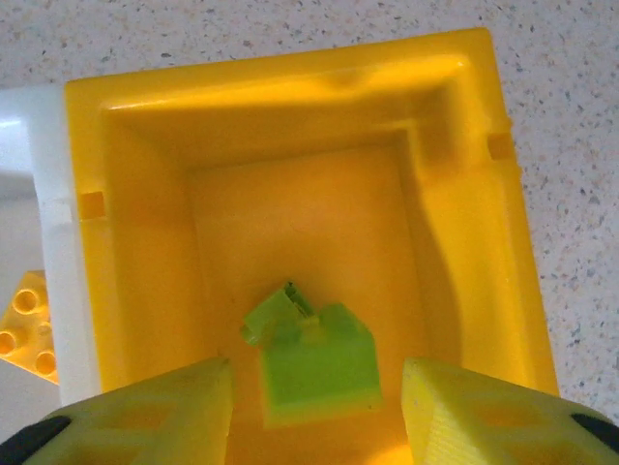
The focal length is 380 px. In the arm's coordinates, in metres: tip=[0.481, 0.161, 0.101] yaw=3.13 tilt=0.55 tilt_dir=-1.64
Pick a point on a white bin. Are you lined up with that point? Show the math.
White bin: pixel (48, 194)
Going straight down, the gripper lands at: (312, 350)
Offset right in the picture ≈ -0.072 m
Offset up in the picture ≈ 0.046 m
Picture right, in the arm's axes = (cos(yaw), sin(yaw)) = (cos(3.13), sin(3.13)) = (-1.000, 0.012)
Picture up, in the arm's axes = (-sin(yaw), cos(yaw)) = (-0.012, -1.000)
Move = offset right × picture right + offset up × picture up = -0.072 × (-1.000, 0.012) + 0.046 × (-0.012, -1.000) = (0.071, -0.047) m
Goal = tip + move = (0.481, 0.161) + (0.071, -0.047) = (0.552, 0.114) m
Length of the move = √(0.071² + (-0.047)²) = 0.085 m
Lined up (within 0.02 m)? 0.085 ≥ 0.02, so no
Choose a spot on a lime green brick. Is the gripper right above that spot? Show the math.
Lime green brick: pixel (319, 363)
Going straight down, the gripper lands at: (312, 350)
Offset right in the picture ≈ 0.002 m
Offset up in the picture ≈ -0.005 m
Picture right, in the arm's axes = (cos(yaw), sin(yaw)) = (cos(3.13), sin(3.13)) = (-1.000, 0.012)
Picture up, in the arm's axes = (-sin(yaw), cos(yaw)) = (-0.012, -1.000)
Move = offset right × picture right + offset up × picture up = 0.002 × (-1.000, 0.012) + (-0.005) × (-0.012, -1.000) = (-0.002, 0.005) m
Goal = tip + move = (0.481, 0.161) + (-0.002, 0.005) = (0.479, 0.166) m
Length of the move = √((-0.002)² + 0.005²) = 0.005 m
Lined up (within 0.02 m)? 0.005 < 0.02, so yes
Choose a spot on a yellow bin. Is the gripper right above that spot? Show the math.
Yellow bin: pixel (464, 223)
Going straight down, the gripper lands at: (312, 350)
Offset right in the picture ≈ 0.049 m
Offset up in the picture ≈ 0.041 m
Picture right, in the arm's axes = (cos(yaw), sin(yaw)) = (cos(3.13), sin(3.13)) = (-1.000, 0.012)
Picture up, in the arm's axes = (-sin(yaw), cos(yaw)) = (-0.012, -1.000)
Move = offset right × picture right + offset up × picture up = 0.049 × (-1.000, 0.012) + 0.041 × (-0.012, -1.000) = (-0.049, -0.040) m
Goal = tip + move = (0.481, 0.161) + (-0.049, -0.040) = (0.432, 0.121) m
Length of the move = √((-0.049)² + (-0.040)²) = 0.063 m
Lined up (within 0.02 m)? 0.063 ≥ 0.02, so no
